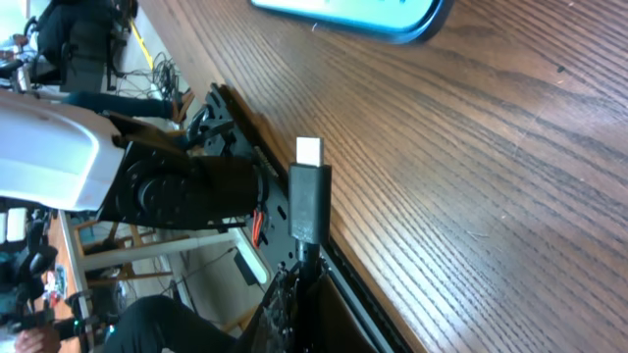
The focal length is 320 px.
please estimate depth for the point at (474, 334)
215 mm.
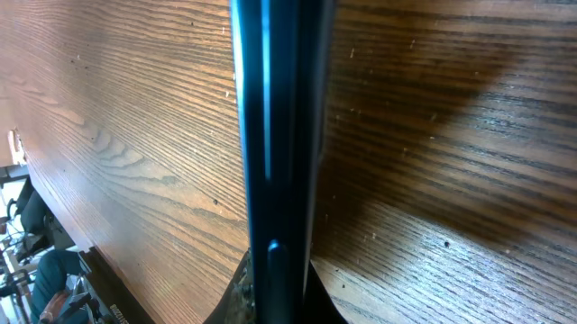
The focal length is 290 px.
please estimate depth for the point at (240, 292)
65 mm.
